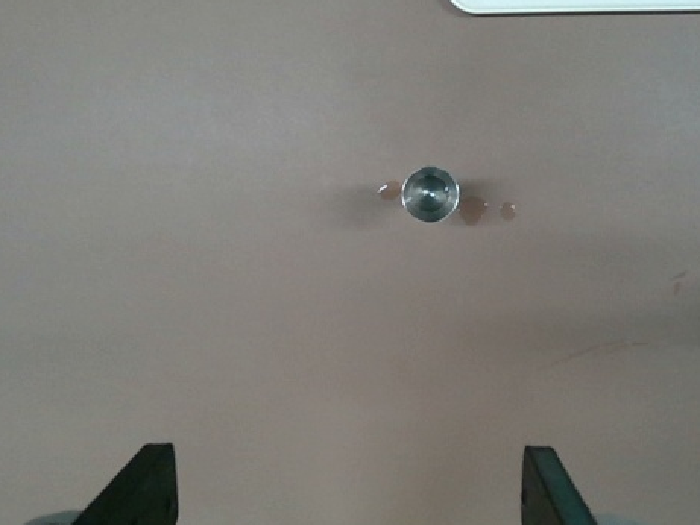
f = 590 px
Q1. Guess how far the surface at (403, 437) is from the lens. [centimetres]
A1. 65.0 centimetres

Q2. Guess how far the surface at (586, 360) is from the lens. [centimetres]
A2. 61.3 centimetres

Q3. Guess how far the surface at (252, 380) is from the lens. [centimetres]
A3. 66.0 centimetres

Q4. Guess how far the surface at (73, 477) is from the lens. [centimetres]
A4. 70.4 centimetres

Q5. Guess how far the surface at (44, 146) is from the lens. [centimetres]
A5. 64.5 centimetres

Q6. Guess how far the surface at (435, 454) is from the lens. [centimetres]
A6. 64.9 centimetres

